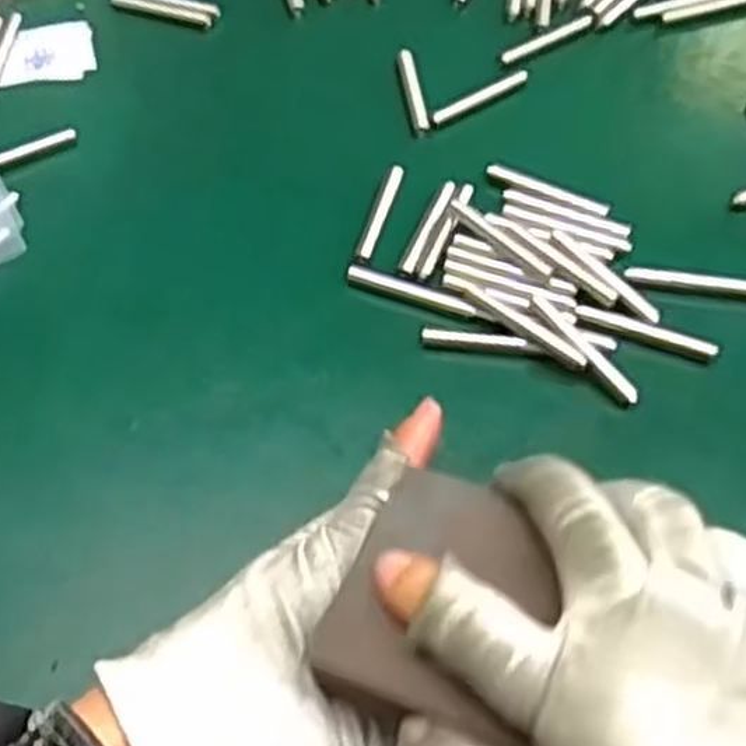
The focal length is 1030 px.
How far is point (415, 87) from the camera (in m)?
0.516
